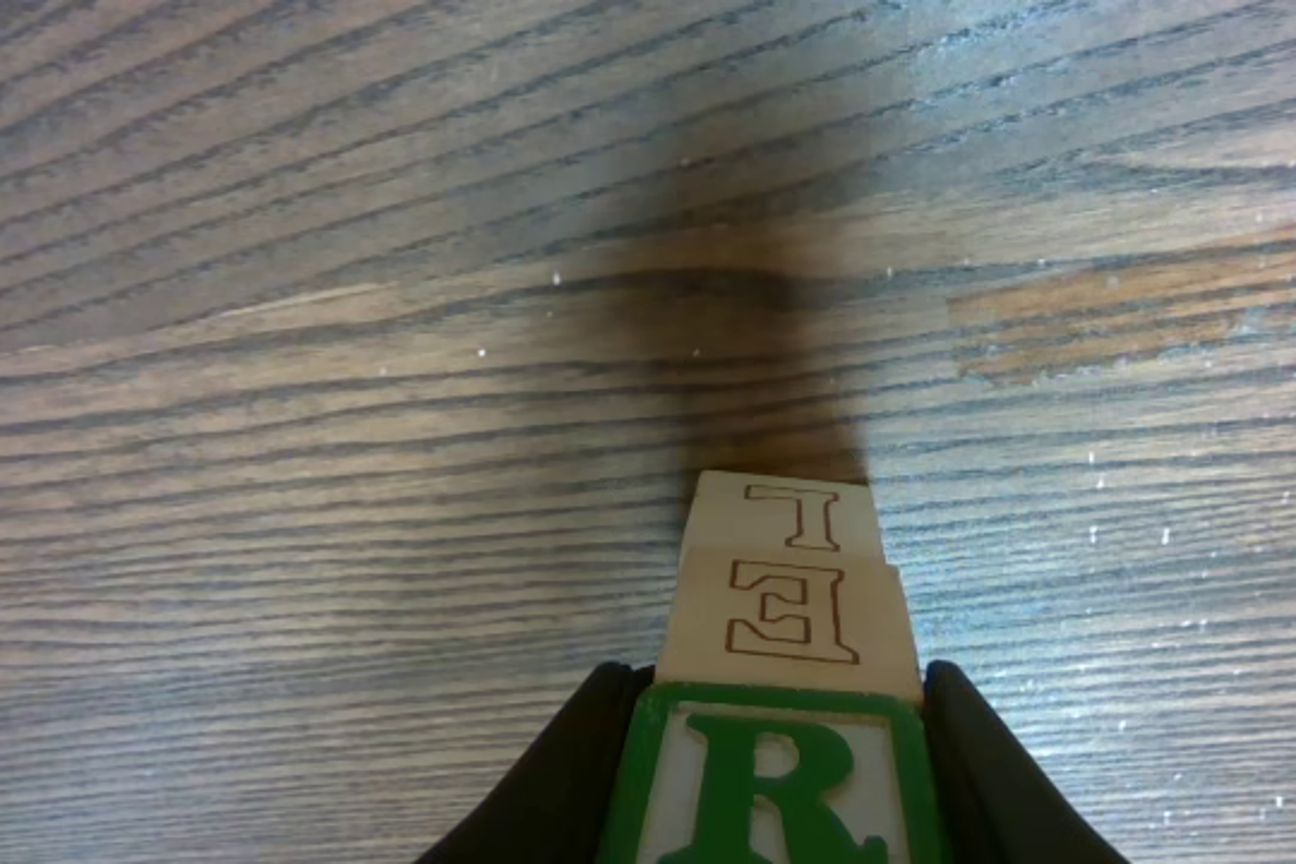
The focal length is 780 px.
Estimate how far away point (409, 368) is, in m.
0.138
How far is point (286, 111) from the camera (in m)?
0.123
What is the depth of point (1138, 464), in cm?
13.6
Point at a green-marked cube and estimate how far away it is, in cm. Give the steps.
Pixel: (771, 776)
Endpoints: (618, 774), (930, 774)
Apparent size = 930 − 618 = 312 px
Real size ≈ 2.9 cm
Depth = focal length × real size ÷ apparent size = 780 × 2.9 ÷ 312 = 7.2 cm
